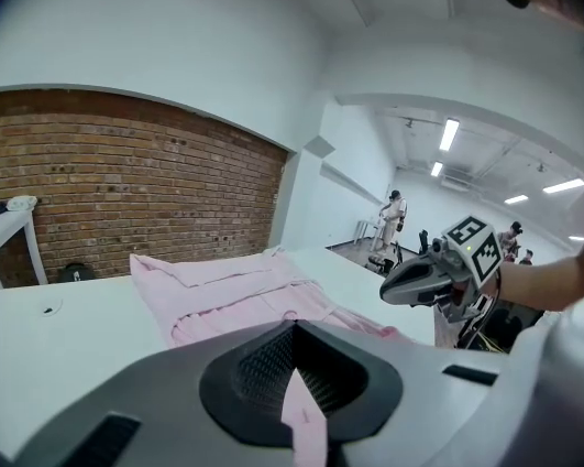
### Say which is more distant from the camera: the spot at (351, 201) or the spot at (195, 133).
The spot at (351, 201).

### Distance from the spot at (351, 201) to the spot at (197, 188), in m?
3.15 meters.

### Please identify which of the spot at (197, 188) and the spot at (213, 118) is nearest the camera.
The spot at (213, 118).

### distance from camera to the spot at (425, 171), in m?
4.78 meters.

